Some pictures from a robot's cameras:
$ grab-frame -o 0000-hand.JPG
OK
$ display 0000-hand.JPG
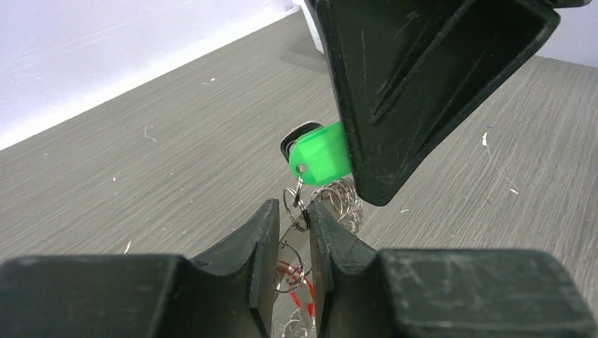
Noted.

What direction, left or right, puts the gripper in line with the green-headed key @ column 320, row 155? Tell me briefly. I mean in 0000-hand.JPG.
Right for the green-headed key @ column 320, row 155.
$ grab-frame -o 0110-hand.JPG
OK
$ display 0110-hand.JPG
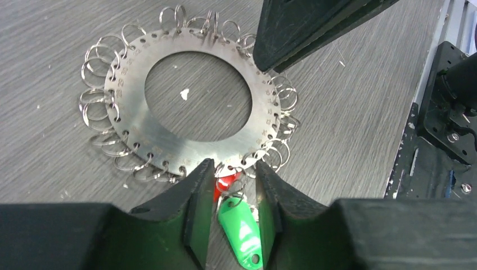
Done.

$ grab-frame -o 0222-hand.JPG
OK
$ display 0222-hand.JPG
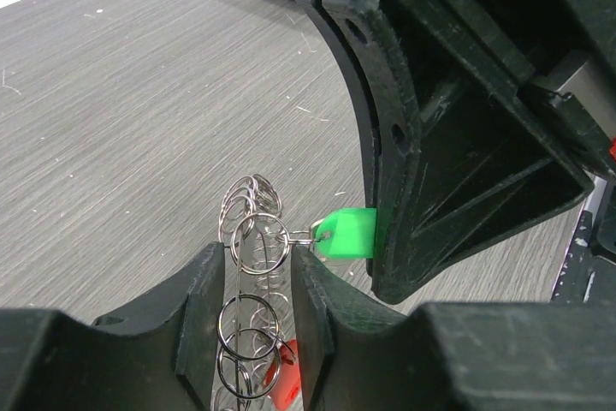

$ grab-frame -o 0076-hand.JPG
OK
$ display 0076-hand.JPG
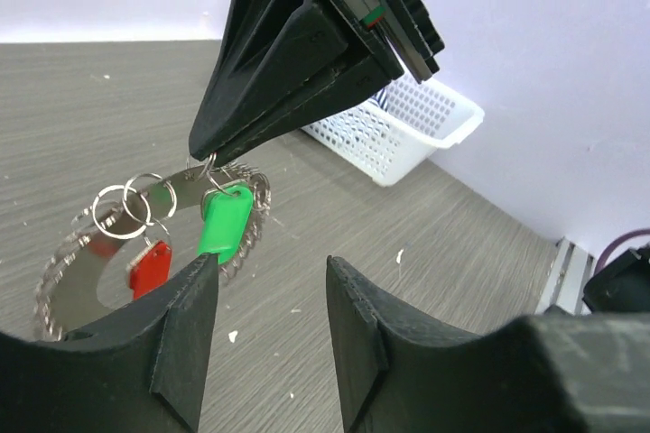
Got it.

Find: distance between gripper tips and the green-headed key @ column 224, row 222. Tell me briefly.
About 0.04 m straight-line.
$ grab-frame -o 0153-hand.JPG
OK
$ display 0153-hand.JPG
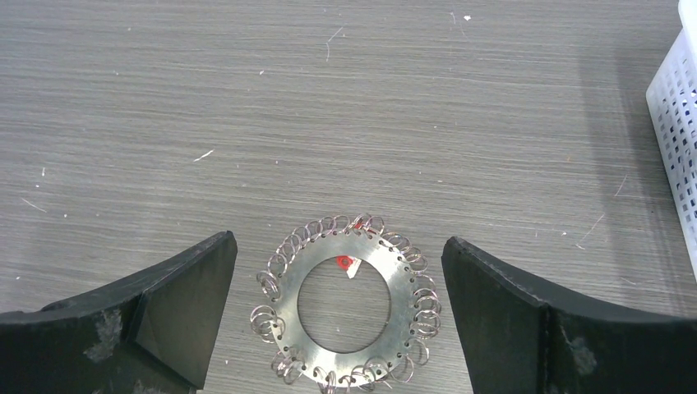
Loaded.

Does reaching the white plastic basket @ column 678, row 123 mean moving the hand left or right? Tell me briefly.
Right for the white plastic basket @ column 678, row 123.
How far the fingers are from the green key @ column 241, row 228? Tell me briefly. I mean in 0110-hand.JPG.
That's about 0.04 m.
